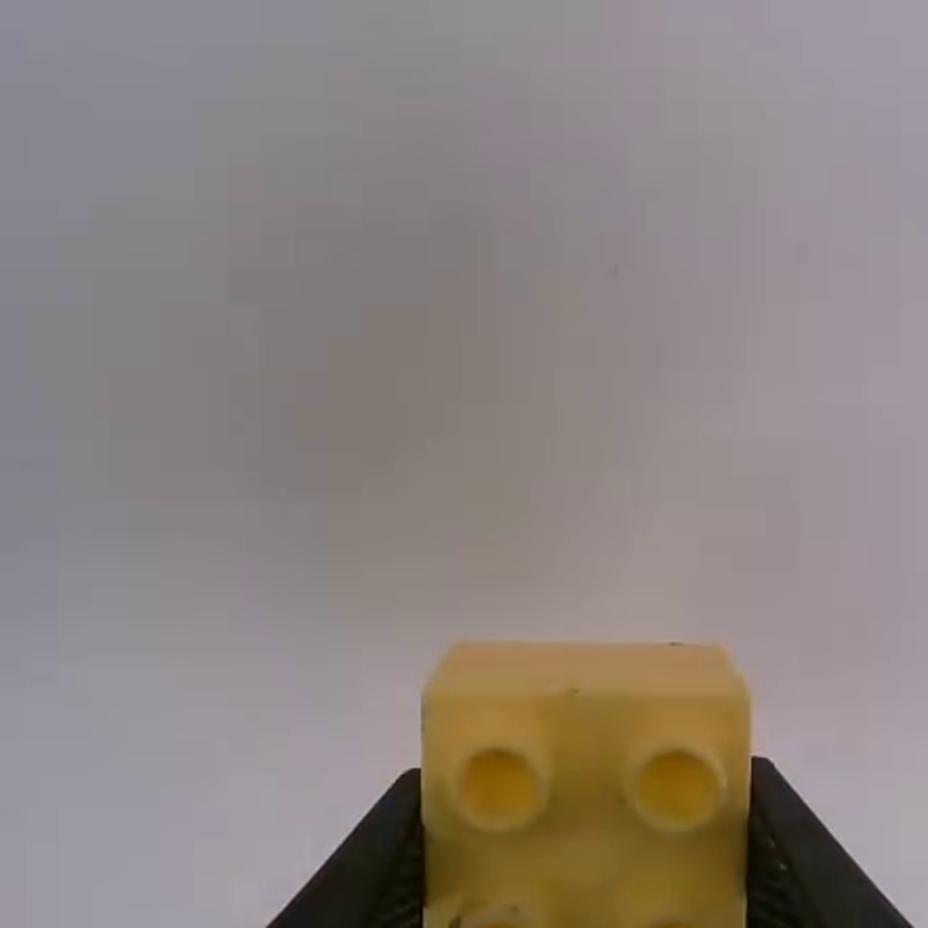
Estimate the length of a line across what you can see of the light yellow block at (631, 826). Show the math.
True span ≈ 3.1 cm
Edges: (426, 826), (745, 826)
Span in pixels = 745 - 426 = 319 px
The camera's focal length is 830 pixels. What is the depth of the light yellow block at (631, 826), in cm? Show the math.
Distance = focal length · true span / span in pixels = 830 · 3.1 / 319 = 8.1 cm
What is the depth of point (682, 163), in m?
0.134
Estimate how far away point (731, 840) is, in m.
0.079
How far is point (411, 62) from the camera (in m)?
0.122
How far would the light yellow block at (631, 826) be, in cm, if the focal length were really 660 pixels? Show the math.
Distance = focal length · true span / span in pixels = 660 · 3.1 / 319 = 6.4 cm
